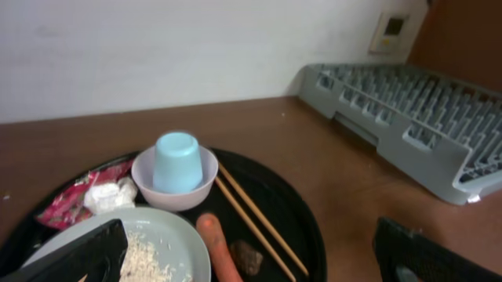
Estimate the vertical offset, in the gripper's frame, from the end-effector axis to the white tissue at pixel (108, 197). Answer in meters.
Down 0.140 meters.
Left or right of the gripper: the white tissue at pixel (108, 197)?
Left.
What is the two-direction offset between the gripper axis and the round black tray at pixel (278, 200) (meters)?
Right 0.041 meters and down 0.188 meters.
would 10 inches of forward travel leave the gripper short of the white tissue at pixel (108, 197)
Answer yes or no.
No.
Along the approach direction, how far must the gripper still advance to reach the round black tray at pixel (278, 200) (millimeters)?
About 249 millimeters.
